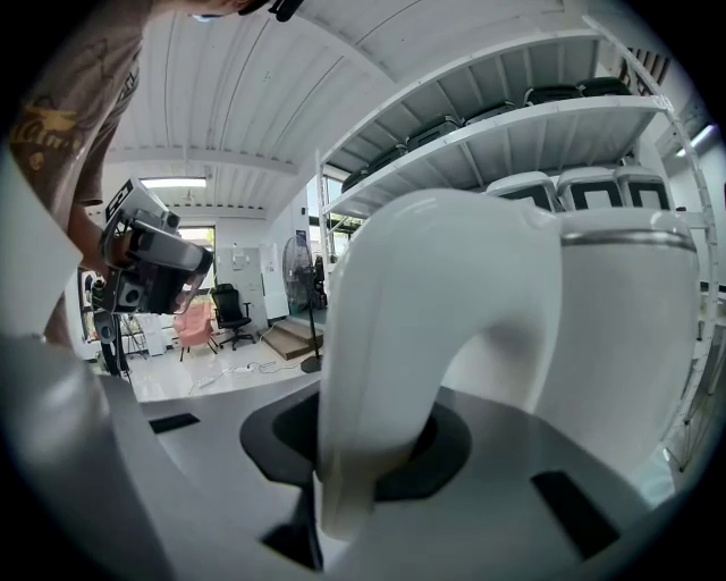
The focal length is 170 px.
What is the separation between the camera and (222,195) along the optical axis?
272.0 centimetres

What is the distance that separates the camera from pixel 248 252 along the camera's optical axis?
331.8 cm

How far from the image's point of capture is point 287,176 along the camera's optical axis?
8.072 feet

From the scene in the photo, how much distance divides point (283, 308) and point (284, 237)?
1.872 metres

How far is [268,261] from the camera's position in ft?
12.086

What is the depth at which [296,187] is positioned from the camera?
2789 millimetres

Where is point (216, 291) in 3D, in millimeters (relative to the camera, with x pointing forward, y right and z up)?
(2657, -2783, -77)

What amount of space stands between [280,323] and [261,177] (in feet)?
9.353

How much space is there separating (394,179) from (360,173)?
0.354 m

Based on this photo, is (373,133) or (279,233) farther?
(279,233)

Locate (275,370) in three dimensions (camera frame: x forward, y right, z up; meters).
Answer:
(1.843, -1.080, -1.023)

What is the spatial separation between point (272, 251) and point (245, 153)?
7.450 feet

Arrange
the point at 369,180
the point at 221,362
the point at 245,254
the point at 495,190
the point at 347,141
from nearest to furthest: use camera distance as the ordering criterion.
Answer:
the point at 495,190
the point at 369,180
the point at 347,141
the point at 221,362
the point at 245,254

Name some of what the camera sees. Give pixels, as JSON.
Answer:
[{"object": "arched handle", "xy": [386, 340]}]

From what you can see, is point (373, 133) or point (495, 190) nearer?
point (495, 190)

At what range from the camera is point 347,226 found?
5.580m

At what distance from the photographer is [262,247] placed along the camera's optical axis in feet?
11.856

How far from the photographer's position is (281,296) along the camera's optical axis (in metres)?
3.806
